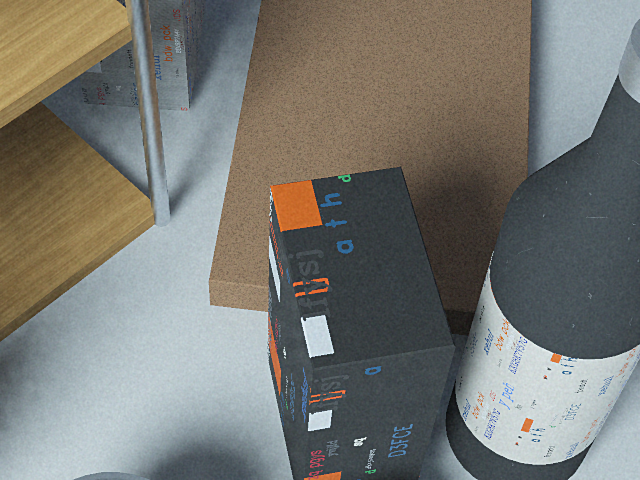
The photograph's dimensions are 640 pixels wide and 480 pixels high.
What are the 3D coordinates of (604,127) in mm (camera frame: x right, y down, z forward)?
(101, -40, 443)

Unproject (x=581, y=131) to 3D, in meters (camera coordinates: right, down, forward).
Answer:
(0.162, -0.067, 0.774)

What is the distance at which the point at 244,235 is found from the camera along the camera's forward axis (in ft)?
2.263

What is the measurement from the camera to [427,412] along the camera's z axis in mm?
555

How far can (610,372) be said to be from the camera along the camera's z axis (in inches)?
20.96

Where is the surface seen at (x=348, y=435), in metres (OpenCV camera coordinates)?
(0.013, 0.087, 0.558)

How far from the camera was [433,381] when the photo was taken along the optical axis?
0.529m

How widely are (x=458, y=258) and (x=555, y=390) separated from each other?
0.157m

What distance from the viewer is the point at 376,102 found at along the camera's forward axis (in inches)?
29.34

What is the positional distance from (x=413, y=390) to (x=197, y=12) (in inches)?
13.23

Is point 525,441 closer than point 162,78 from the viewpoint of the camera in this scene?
Yes

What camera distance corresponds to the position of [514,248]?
498mm

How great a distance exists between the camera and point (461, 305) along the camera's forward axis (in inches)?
26.43

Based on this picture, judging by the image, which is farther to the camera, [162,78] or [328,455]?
[162,78]

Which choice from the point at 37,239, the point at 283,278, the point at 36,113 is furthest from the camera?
the point at 36,113

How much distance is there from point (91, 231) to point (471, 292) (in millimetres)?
216

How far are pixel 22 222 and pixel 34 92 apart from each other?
0.162 metres

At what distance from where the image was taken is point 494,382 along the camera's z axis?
56.6 centimetres

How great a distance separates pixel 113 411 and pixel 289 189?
0.187 meters

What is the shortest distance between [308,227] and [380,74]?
0.811ft

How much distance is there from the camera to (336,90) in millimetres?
749

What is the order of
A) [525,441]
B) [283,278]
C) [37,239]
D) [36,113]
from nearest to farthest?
[283,278] → [525,441] → [37,239] → [36,113]
